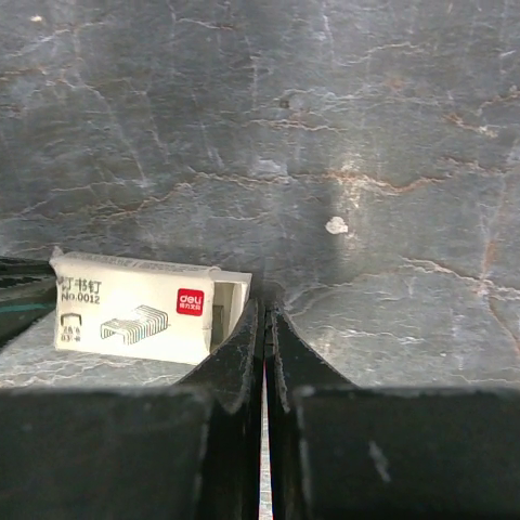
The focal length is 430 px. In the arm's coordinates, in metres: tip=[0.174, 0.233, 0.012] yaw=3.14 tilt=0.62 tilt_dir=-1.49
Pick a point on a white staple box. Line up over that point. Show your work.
White staple box: pixel (131, 308)
Where the gripper would land: (264, 307)
Error right in the image ≈ -0.041 m
Error up in the image ≈ 0.006 m
Image right, in the arm's axes = (cos(yaw), sin(yaw)) = (cos(3.14), sin(3.14)) = (-1.000, 0.002)
Image up, in the arm's axes = (-sin(yaw), cos(yaw)) = (-0.002, -1.000)
Move = error right × image right + error up × image up = -0.041 × (-1.000, 0.002) + 0.006 × (-0.002, -1.000) = (0.041, -0.006) m
Goal = tip + move = (0.174, 0.233) + (0.041, -0.006) = (0.215, 0.227) m
Length of the move = √(0.041² + (-0.006)²) = 0.041 m
Lined up before the move (within 0.02 m)? 0.041 ≥ 0.02, so no
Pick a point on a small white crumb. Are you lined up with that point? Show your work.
Small white crumb: pixel (335, 226)
Where the gripper would land: (264, 307)
Error right in the image ≈ 0.025 m
Error up in the image ≈ 0.029 m
Image right, in the arm's axes = (cos(yaw), sin(yaw)) = (cos(3.14), sin(3.14)) = (-1.000, 0.002)
Image up, in the arm's axes = (-sin(yaw), cos(yaw)) = (-0.002, -1.000)
Move = error right × image right + error up × image up = 0.025 × (-1.000, 0.002) + 0.029 × (-0.002, -1.000) = (-0.025, -0.029) m
Goal = tip + move = (0.174, 0.233) + (-0.025, -0.029) = (0.149, 0.204) m
Length of the move = √((-0.025)² + (-0.029)²) = 0.038 m
Lined up (within 0.02 m)? 0.038 ≥ 0.02, so no
